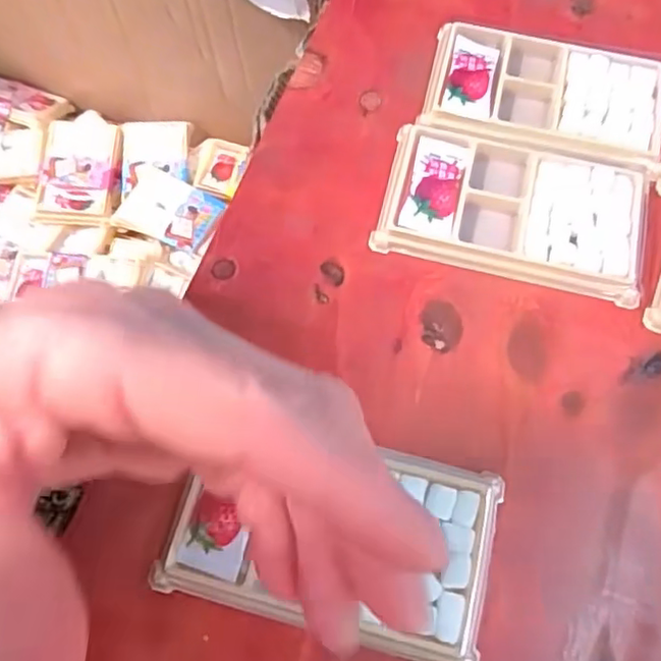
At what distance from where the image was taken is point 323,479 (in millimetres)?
106

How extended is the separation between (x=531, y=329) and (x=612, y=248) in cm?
6.1

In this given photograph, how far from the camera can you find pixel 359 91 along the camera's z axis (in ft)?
1.196

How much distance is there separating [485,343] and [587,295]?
61 mm

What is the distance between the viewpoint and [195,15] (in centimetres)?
60.7

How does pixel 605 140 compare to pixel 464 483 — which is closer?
pixel 464 483

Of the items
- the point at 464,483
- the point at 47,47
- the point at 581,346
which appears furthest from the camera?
the point at 47,47

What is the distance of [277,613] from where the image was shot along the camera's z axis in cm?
26.2

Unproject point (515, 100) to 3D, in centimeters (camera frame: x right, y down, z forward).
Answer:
(11.1, -13.7, 36.4)

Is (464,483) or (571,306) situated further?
(571,306)

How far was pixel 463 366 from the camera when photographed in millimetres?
307

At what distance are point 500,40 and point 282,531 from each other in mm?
337

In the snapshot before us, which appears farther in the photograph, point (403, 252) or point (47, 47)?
point (47, 47)

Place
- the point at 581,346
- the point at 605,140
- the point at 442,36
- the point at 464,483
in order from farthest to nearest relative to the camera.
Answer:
the point at 442,36 > the point at 605,140 > the point at 581,346 > the point at 464,483

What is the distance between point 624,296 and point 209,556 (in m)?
0.233

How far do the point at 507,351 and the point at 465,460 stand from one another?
5.8cm

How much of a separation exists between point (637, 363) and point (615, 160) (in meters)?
0.114

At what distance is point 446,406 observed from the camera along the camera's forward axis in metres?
0.300

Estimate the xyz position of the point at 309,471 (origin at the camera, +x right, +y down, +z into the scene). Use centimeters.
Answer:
(-0.3, 2.3, 10.6)

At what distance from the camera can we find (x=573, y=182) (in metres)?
0.333

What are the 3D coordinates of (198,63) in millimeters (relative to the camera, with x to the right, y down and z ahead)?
(-141, -286, 664)

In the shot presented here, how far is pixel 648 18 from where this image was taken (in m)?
0.396

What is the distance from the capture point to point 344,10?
39.1 cm
